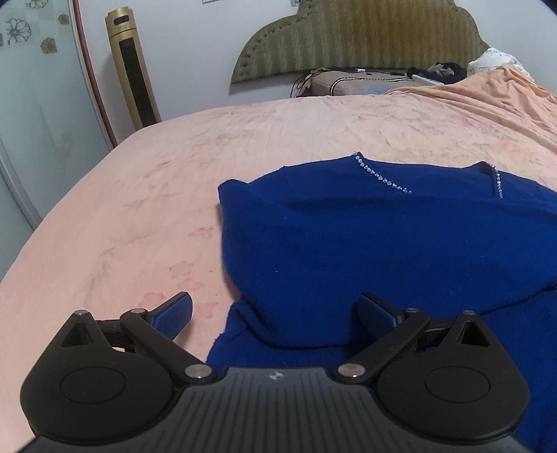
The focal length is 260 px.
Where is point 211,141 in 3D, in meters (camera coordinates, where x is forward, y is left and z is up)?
(0.417, 0.108, 0.151)

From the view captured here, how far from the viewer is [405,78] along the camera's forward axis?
981 mm

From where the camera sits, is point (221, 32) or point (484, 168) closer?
point (484, 168)

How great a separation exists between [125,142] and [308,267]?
595 mm

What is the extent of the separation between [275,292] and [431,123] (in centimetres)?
44.2

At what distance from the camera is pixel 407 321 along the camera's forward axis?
0.282ft

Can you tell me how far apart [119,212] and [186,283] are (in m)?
0.170

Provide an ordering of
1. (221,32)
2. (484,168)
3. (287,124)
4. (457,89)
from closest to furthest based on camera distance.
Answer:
1. (484,168)
2. (287,124)
3. (457,89)
4. (221,32)

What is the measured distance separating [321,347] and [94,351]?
117 mm

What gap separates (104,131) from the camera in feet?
3.727

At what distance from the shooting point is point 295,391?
0.174ft

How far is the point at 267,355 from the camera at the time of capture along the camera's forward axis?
0.138 metres

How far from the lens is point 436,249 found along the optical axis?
0.559 ft

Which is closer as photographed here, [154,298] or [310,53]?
[154,298]

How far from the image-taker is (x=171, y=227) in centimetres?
24.8

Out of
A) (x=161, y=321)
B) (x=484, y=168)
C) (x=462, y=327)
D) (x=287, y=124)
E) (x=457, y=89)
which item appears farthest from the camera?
(x=457, y=89)

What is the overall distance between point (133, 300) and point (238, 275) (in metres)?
0.094

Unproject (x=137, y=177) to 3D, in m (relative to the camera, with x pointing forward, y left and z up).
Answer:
(0.354, 0.212, 0.081)

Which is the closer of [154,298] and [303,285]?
[303,285]

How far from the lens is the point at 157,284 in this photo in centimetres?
19.3

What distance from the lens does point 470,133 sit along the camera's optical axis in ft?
1.152

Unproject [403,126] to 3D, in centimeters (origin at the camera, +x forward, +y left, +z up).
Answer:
(38.4, -22.0, 17.9)

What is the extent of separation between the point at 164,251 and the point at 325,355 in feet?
0.540
